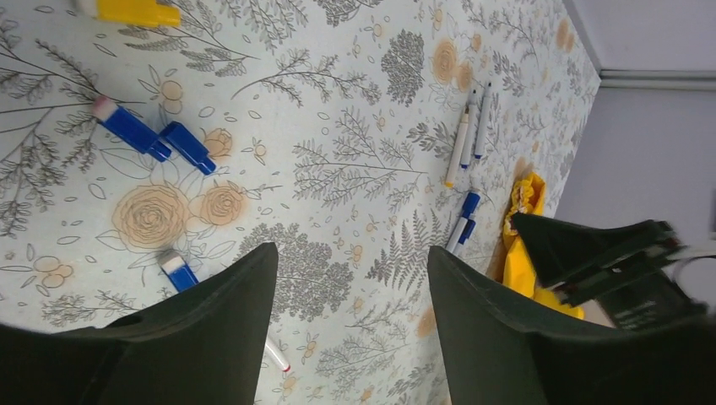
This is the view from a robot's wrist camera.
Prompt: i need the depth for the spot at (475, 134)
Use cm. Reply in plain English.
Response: From where the picture was taken, the spot at (475, 134) is about 42.4 cm away.

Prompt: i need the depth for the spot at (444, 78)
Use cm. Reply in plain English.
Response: From where the picture was taken, the spot at (444, 78) is about 35.9 cm away.

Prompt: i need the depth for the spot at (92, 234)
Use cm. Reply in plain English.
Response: From where the picture was taken, the spot at (92, 234) is about 18.8 cm away.

